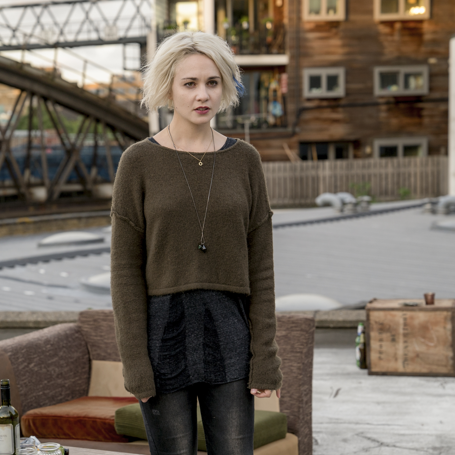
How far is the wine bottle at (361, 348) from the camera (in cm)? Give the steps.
Edge pixels: (359, 322), (361, 368)
Real span: about 23.1 cm
Span in the image = sqrt((361 - 359)^2 + (368 - 322)^2) = 46 px
Focal length: about 1420 px
Depth = focal length * real span / span in the image = 1420 * 23.1 / 46 = 713.1 cm
